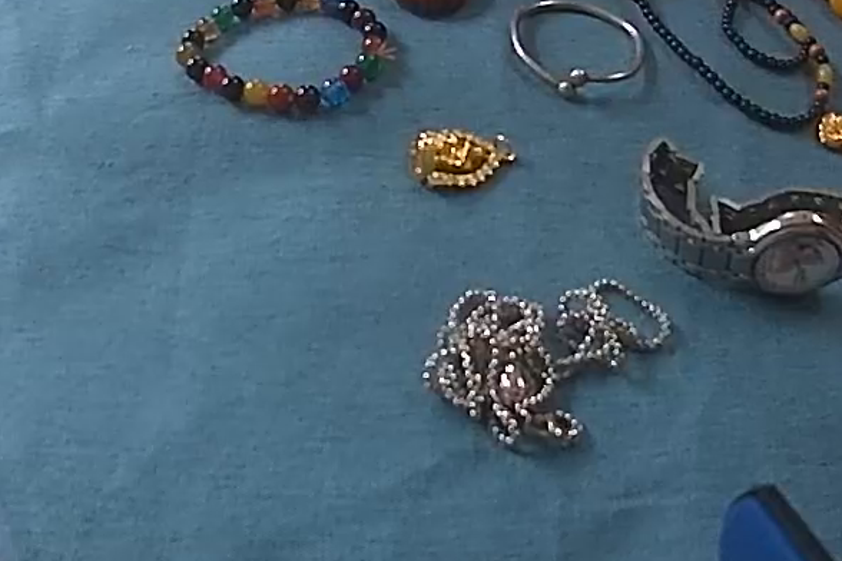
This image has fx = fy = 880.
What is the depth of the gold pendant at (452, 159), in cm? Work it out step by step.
True size: about 3.3 cm
Endpoints: (408, 159), (516, 159)
Size in pixels = 516 - 408 = 108 px
Distance = focal length * true size / size in pixels = 880 * 3.3 / 108 = 26.9 cm
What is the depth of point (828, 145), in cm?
25.9
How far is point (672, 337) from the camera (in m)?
0.22
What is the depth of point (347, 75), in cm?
27.2
